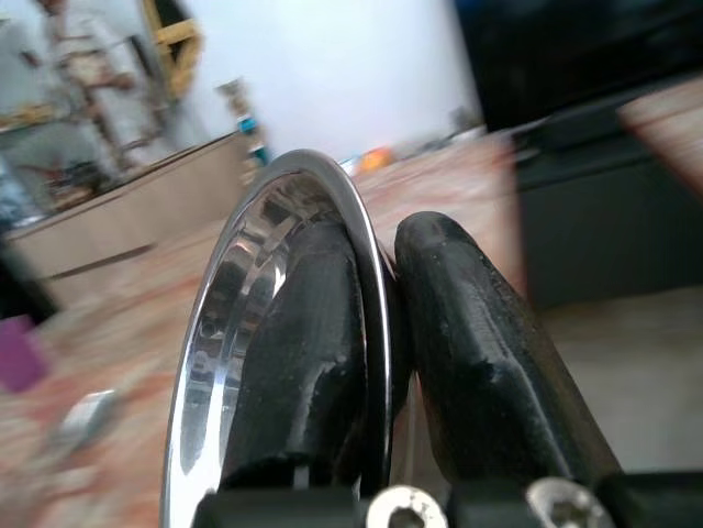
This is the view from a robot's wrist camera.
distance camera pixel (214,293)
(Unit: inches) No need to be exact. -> Roughly 8 inches from the viewpoint.
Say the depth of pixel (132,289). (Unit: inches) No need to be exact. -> I'd say 29 inches.
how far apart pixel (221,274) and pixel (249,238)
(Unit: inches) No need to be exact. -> It's about 1 inch.
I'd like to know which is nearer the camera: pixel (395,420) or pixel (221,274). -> Pixel (395,420) is closer to the camera.
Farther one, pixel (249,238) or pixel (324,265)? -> It would be pixel (249,238).
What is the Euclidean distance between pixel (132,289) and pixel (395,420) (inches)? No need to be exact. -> 30 inches
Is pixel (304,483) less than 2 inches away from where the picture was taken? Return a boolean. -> False
